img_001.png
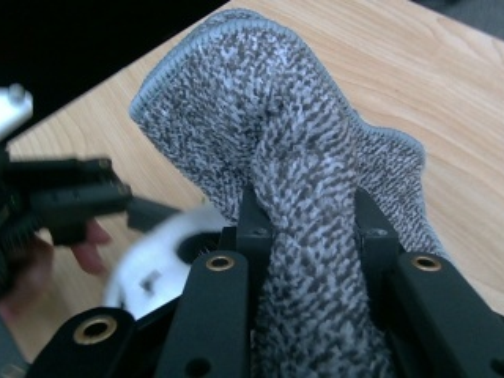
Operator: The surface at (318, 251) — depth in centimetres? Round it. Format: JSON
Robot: {"result_cm": 7}
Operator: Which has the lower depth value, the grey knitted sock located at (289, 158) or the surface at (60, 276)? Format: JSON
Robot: {"result": "grey knitted sock located at (289, 158)"}
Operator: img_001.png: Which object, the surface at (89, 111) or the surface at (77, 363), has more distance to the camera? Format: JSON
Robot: {"result": "surface at (89, 111)"}
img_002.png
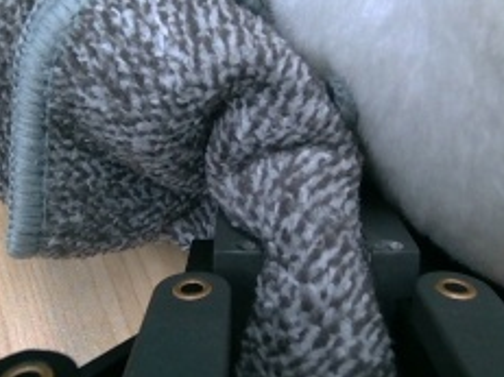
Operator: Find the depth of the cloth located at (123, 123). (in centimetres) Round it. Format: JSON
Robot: {"result_cm": 8}
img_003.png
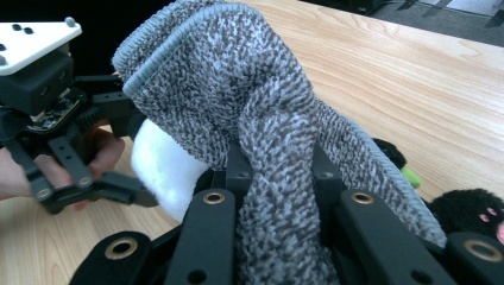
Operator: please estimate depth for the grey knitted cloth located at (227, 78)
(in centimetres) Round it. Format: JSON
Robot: {"result_cm": 8}
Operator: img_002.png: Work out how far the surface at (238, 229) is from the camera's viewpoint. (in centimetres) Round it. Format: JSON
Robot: {"result_cm": 8}
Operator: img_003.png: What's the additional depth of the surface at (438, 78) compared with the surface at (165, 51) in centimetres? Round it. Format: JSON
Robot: {"result_cm": 18}
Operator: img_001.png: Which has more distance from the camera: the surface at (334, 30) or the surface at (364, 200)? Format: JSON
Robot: {"result": "surface at (334, 30)"}
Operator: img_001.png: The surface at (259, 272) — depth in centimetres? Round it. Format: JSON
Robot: {"result_cm": 8}
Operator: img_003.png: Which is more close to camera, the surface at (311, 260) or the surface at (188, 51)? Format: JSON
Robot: {"result": "surface at (311, 260)"}
